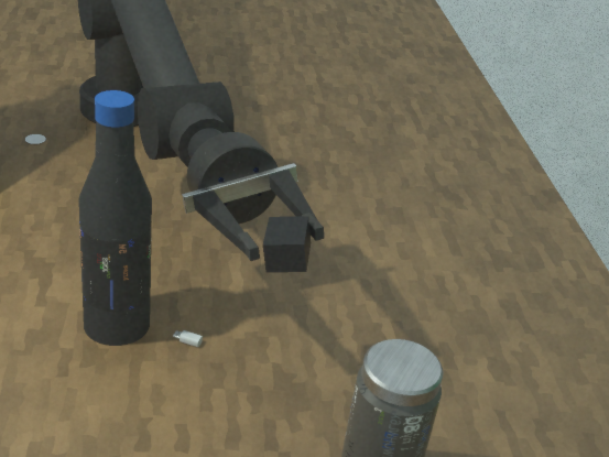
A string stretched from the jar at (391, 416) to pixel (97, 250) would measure 11 in.
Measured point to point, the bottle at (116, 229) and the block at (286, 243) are 6 in apart.
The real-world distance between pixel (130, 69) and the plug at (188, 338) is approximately 18 in.
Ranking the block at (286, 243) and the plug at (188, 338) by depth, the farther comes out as the plug.
